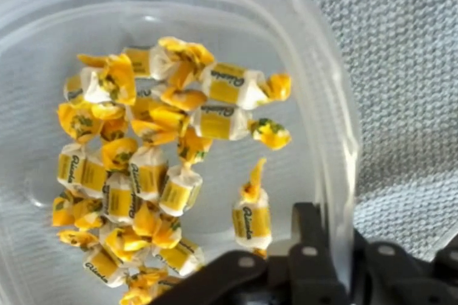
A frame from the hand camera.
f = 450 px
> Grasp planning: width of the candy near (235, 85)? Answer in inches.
The candy near (235, 85): about 0.6 inches.
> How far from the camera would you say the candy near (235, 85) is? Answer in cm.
It's 17.9 centimeters away.
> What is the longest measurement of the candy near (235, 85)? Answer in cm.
around 3.6 centimeters
